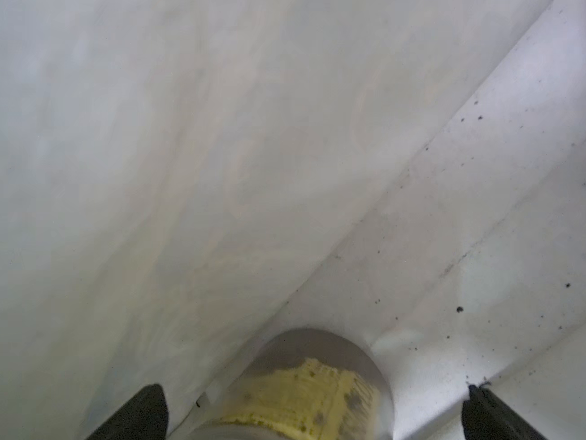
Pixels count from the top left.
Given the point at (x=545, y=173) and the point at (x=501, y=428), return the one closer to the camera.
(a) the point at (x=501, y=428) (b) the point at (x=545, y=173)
(a) the point at (x=501, y=428)
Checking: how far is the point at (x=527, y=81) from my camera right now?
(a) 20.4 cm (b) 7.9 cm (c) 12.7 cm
(c) 12.7 cm
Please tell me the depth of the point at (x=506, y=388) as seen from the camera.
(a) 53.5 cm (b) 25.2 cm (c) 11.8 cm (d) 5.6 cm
(c) 11.8 cm
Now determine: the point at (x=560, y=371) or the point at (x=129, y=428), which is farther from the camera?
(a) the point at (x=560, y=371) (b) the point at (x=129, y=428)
(a) the point at (x=560, y=371)
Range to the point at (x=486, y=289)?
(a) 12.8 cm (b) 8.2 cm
(a) 12.8 cm
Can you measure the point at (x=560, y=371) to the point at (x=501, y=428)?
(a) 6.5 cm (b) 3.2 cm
(a) 6.5 cm
